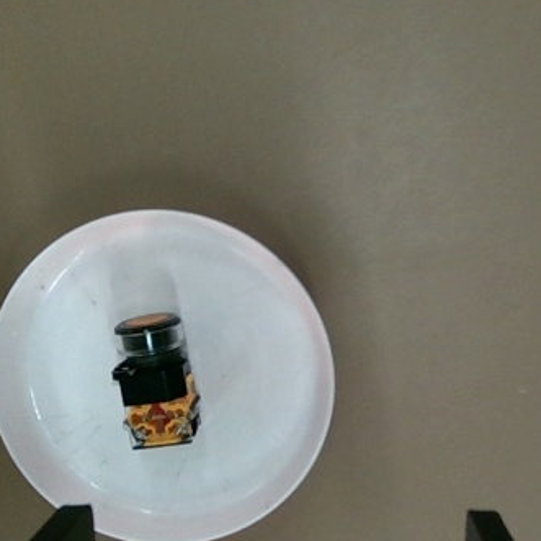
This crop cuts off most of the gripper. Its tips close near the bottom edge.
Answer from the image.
the plate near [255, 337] offset above or below gripper aim (wrist camera) = up 1.5 cm
end effector approach distance the plate = 18.9 cm
L/R offset from the gripper to the plate = left 2.7 cm
